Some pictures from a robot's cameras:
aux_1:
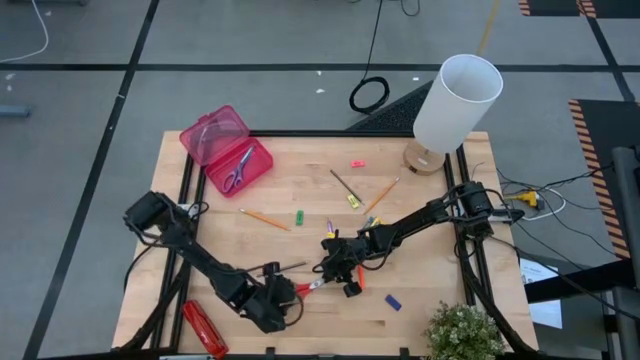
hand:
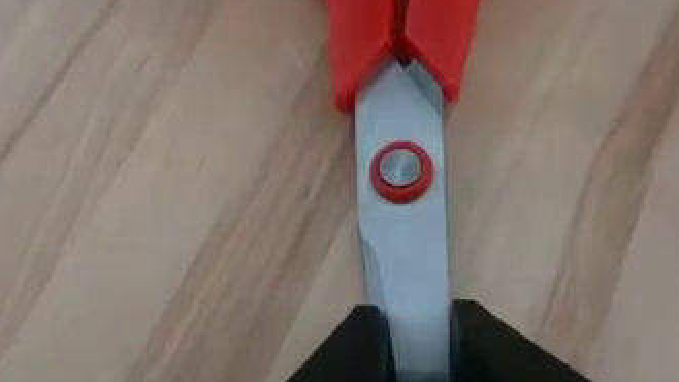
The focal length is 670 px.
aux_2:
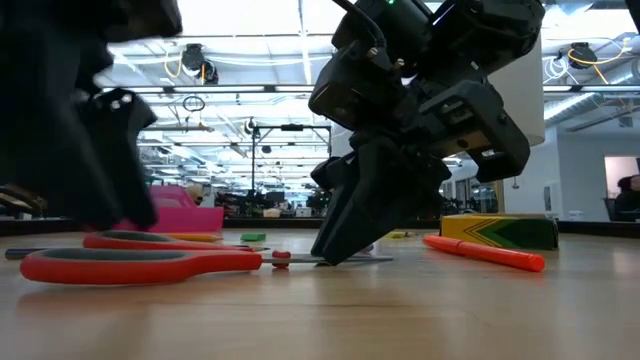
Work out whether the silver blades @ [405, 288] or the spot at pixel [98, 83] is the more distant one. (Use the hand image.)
the spot at pixel [98, 83]
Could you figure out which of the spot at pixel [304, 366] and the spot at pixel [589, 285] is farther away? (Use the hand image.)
the spot at pixel [589, 285]
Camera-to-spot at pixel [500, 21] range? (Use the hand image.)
120 mm
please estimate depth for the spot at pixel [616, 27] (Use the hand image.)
117 mm
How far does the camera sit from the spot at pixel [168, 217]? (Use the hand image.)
115 mm
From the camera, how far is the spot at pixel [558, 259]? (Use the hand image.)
103 mm
